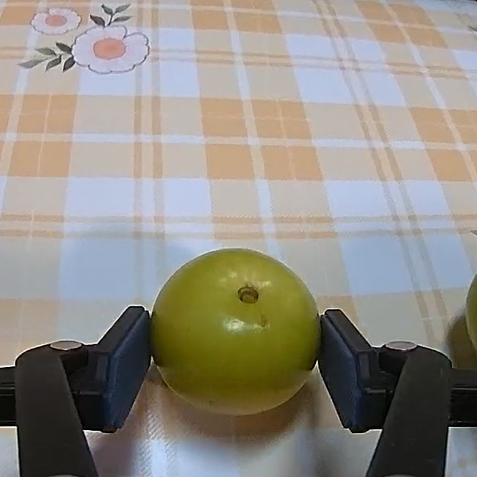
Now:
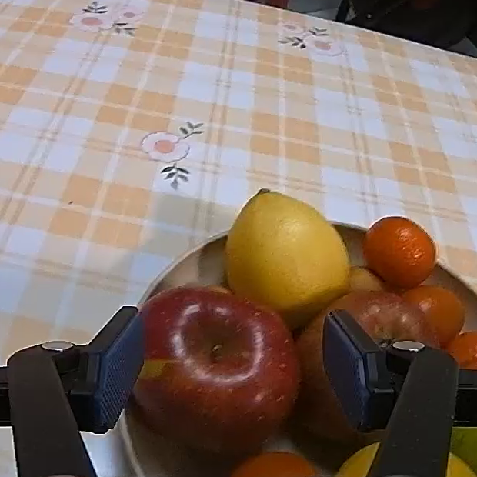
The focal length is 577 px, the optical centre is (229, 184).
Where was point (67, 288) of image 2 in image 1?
out of view
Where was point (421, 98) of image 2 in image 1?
[306, 136]
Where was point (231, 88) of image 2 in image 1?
out of view
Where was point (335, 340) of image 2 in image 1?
on the gripper
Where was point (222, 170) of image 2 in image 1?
out of view
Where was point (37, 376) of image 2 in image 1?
on the gripper
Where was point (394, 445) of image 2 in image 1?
on the gripper
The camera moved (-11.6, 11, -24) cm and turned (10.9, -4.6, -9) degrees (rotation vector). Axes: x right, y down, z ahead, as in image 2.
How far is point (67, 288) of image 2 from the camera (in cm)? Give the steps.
In image 1: out of view, so can't triangulate
Estimated depth ≈ 27.0 cm
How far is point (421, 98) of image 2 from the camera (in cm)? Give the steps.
In image 1: (306, 136)
Lens distortion: too large to triangulate
Estimated depth ≈ 48.7 cm
